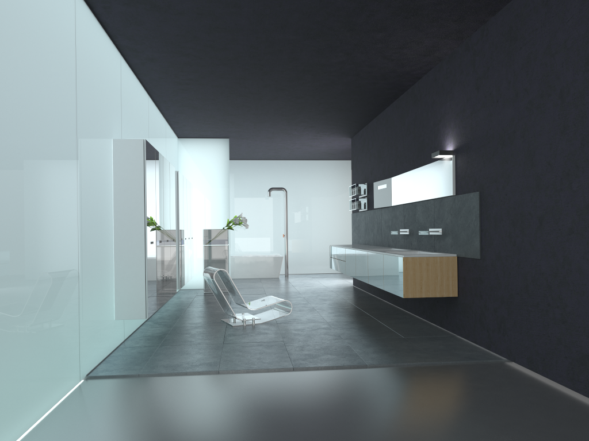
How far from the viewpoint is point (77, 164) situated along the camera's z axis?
16.1 feet

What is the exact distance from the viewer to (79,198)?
4.92 m

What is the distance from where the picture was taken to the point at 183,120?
10.7m

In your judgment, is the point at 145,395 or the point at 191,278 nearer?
the point at 145,395

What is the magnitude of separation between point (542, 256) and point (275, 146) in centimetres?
1005

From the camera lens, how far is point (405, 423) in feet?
12.4

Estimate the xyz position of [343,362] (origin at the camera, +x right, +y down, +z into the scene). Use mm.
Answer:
(520, 1404, 5454)

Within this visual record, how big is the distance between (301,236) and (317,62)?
9.99m

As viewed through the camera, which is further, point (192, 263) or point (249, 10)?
point (192, 263)

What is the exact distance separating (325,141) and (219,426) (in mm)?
10544

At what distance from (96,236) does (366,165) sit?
24.0 ft

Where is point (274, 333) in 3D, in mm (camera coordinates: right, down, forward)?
(-274, 1414, 7034)

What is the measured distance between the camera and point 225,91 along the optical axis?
28.2ft

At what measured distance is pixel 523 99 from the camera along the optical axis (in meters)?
5.10

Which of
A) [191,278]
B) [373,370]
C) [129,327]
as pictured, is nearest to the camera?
[373,370]

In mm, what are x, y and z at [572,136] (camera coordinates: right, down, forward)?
(2375, -810, 4356)

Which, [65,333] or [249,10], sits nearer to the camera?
[65,333]

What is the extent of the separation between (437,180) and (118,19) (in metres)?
4.61

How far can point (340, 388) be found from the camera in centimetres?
462

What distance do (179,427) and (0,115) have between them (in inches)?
97.9

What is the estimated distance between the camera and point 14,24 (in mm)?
3564

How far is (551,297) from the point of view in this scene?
15.3 ft

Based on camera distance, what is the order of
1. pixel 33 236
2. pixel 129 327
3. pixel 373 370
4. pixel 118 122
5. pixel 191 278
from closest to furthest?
1. pixel 33 236
2. pixel 373 370
3. pixel 118 122
4. pixel 129 327
5. pixel 191 278
